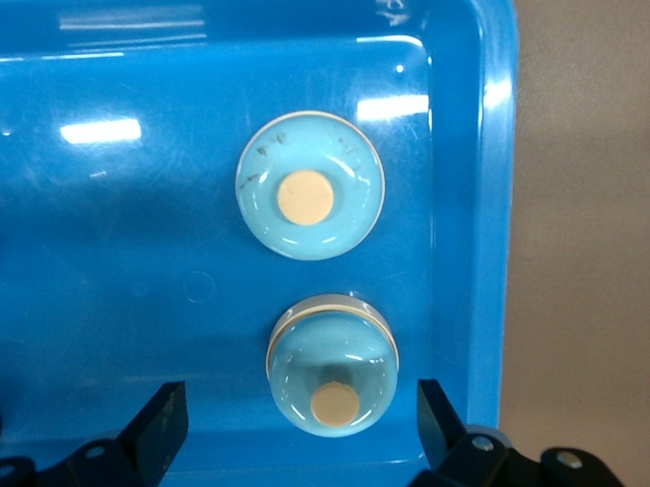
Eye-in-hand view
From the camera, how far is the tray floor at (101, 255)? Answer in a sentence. The tray floor at (101, 255) sits 0.190 m from the camera.
